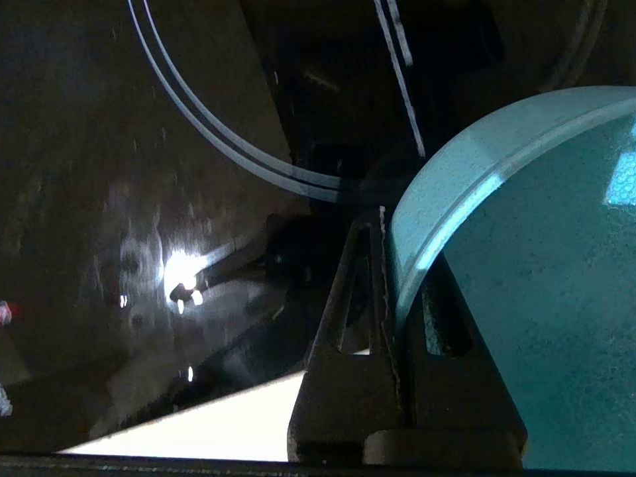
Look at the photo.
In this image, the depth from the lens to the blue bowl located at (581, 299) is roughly 16.0 cm.
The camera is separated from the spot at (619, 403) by 15.0 cm.
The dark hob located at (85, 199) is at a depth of 20.3 cm.
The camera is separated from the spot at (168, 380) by 21.6 cm.
